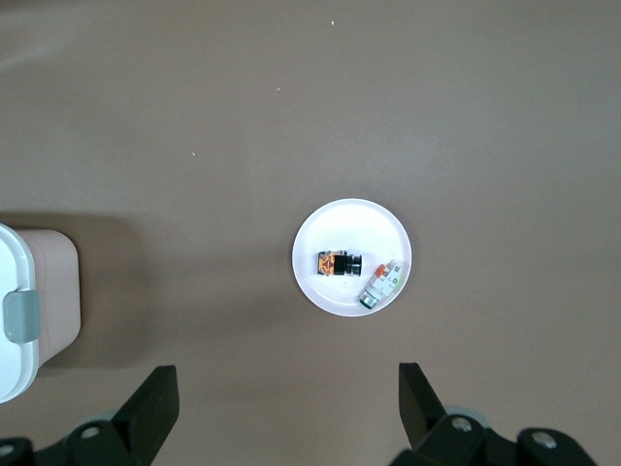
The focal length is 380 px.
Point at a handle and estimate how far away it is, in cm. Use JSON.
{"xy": [18, 320], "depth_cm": 46.0}
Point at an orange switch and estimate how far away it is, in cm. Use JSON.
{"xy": [339, 263], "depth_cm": 57.2}
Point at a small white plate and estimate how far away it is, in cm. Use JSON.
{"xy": [350, 222], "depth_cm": 59.1}
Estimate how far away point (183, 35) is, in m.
0.577
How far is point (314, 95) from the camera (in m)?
0.579
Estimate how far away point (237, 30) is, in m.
0.573
